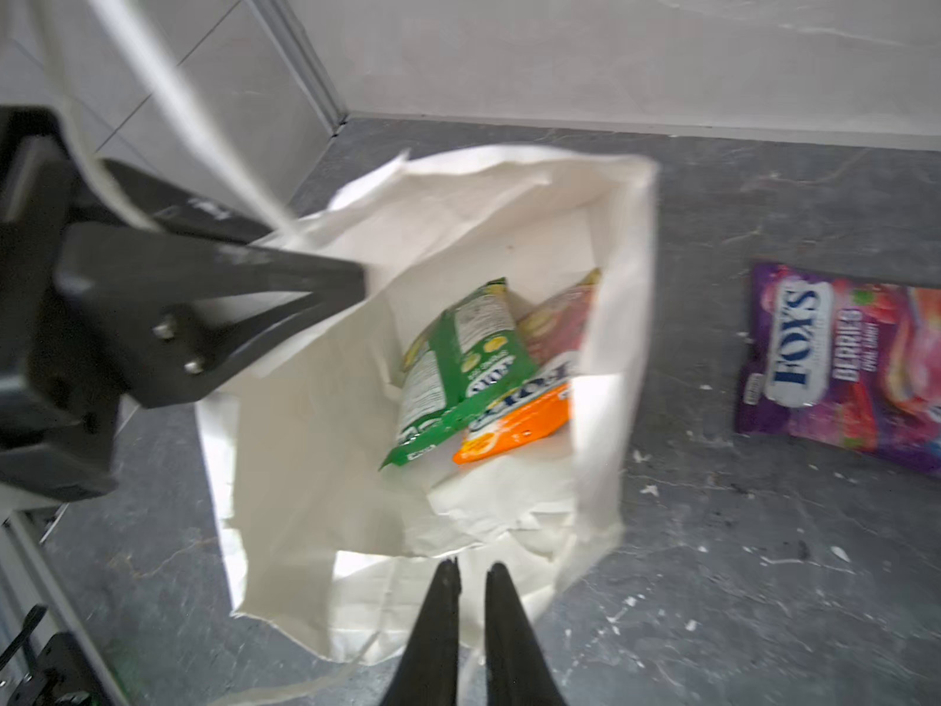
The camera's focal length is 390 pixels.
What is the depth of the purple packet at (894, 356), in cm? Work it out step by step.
Real size ~ 11.7 cm
Edge pixels: (881, 457), (904, 285)
Size in pixels = sqrt((904 - 881)**2 + (457 - 285)**2) = 174 px
Depth = focal length * real size / size in pixels = 390 * 11.7 / 174 = 26.2 cm
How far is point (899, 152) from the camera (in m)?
0.346
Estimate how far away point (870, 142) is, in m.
0.360
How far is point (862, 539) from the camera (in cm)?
24.9
